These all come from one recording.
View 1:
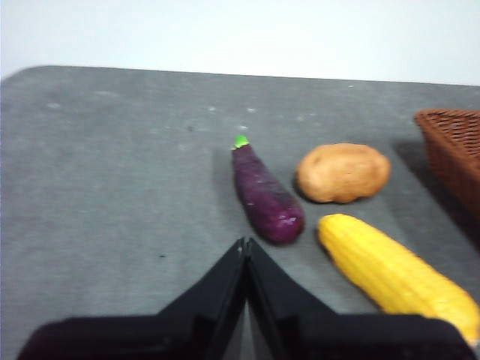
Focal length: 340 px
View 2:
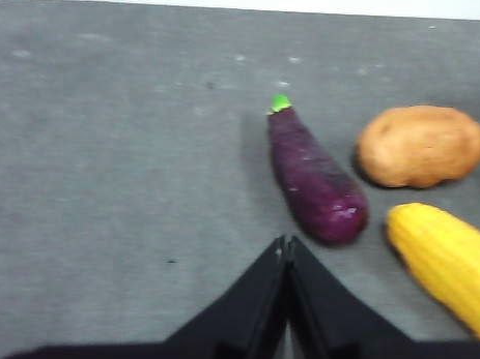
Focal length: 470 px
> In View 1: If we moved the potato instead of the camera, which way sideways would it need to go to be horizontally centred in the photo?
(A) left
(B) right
(A) left
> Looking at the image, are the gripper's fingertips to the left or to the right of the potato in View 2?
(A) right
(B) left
(B) left
